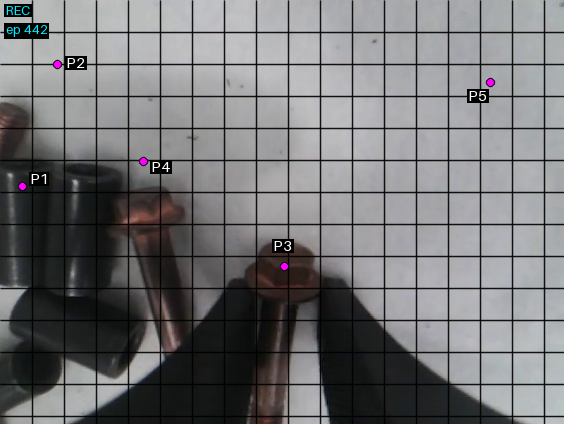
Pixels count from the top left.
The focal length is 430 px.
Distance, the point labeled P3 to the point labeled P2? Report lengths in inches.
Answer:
3.4 inches
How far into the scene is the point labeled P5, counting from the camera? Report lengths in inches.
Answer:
4.2 inches
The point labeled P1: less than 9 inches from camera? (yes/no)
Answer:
Yes
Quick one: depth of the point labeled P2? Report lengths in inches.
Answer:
4.9 inches
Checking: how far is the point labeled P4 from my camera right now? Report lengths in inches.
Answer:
4.9 inches
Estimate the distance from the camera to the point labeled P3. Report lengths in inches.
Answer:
4.2 inches
